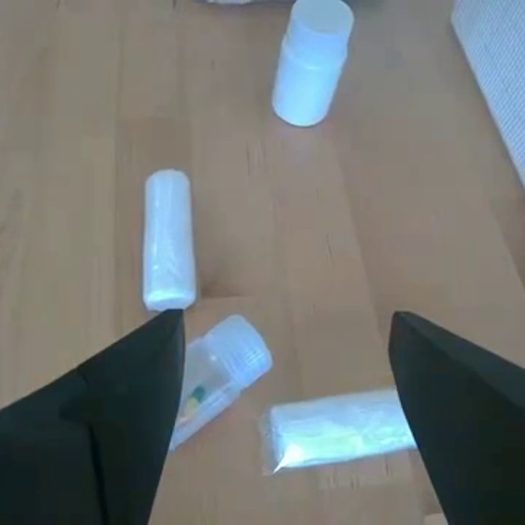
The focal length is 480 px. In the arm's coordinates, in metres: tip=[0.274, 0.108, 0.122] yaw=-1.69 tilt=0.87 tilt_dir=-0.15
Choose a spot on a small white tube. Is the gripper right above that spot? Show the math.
Small white tube: pixel (347, 428)
Going straight down, the gripper lands at: (254, 440)
Offset right in the picture ≈ 0.040 m
Offset up in the picture ≈ 0.004 m
Picture right, in the arm's axes = (cos(yaw), sin(yaw)) = (cos(-1.69), sin(-1.69)) = (-0.119, -0.993)
Picture up, in the arm's axes = (-sin(yaw), cos(yaw)) = (0.993, -0.119)
Move = offset right × picture right + offset up × picture up = 0.040 × (-0.119, -0.993) + 0.004 × (0.993, -0.119) = (-0.001, -0.040) m
New position = tip + move = (0.274, 0.108) + (-0.001, -0.040) = (0.273, 0.068) m
Length of the move = √((-0.001)² + (-0.040)²) = 0.040 m
Lined up (within 0.02 m)? 0.040 ≥ 0.02, so no
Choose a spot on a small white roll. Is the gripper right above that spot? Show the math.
Small white roll: pixel (168, 283)
Going straight down, the gripper lands at: (254, 440)
Offset right in the picture ≈ -0.044 m
Offset up in the picture ≈ 0.070 m
Picture right, in the arm's axes = (cos(yaw), sin(yaw)) = (cos(-1.69), sin(-1.69)) = (-0.119, -0.993)
Picture up, in the arm's axes = (-sin(yaw), cos(yaw)) = (0.993, -0.119)
Move = offset right × picture right + offset up × picture up = -0.044 × (-0.119, -0.993) + 0.070 × (0.993, -0.119) = (0.075, 0.035) m
New position = tip + move = (0.274, 0.108) + (0.075, 0.035) = (0.349, 0.143) m
Length of the move = √(0.075² + 0.035²) = 0.083 m
Lined up (within 0.02 m)? 0.083 ≥ 0.02, so no
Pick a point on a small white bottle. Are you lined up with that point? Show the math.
Small white bottle: pixel (314, 45)
Going straight down, the gripper lands at: (254, 440)
Offset right in the picture ≈ 0.030 m
Offset up in the picture ≈ 0.198 m
Picture right, in the arm's axes = (cos(yaw), sin(yaw)) = (cos(-1.69), sin(-1.69)) = (-0.119, -0.993)
Picture up, in the arm's axes = (-sin(yaw), cos(yaw)) = (0.993, -0.119)
Move = offset right × picture right + offset up × picture up = 0.030 × (-0.119, -0.993) + 0.198 × (0.993, -0.119) = (0.193, -0.053) m
New position = tip + move = (0.274, 0.108) + (0.193, -0.053) = (0.467, 0.055) m
Length of the move = √(0.193² + (-0.053)²) = 0.200 m
Lined up (within 0.02 m)? 0.200 ≥ 0.02, so no
